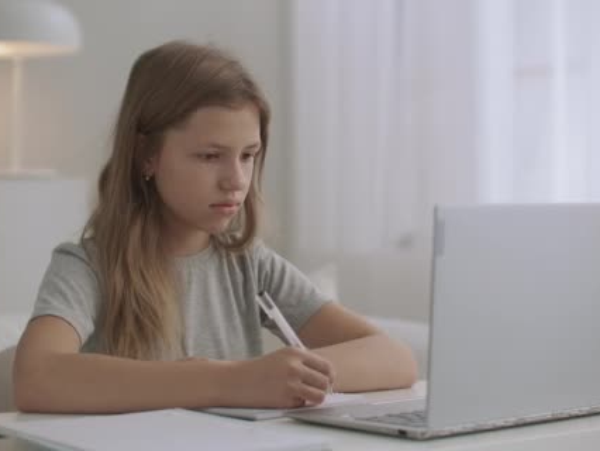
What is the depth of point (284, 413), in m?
2.146
